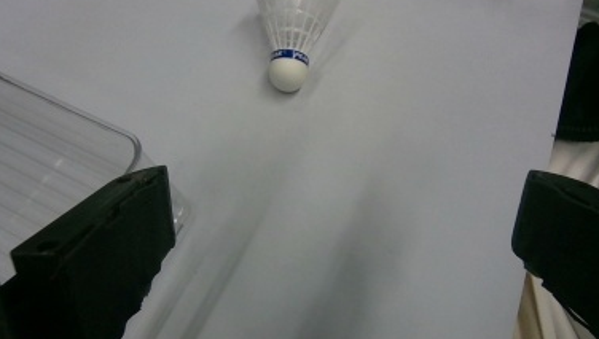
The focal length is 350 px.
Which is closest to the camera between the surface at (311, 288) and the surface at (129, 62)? the surface at (311, 288)
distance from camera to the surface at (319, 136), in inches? about 9.0 inches
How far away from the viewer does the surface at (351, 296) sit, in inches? about 7.4 inches
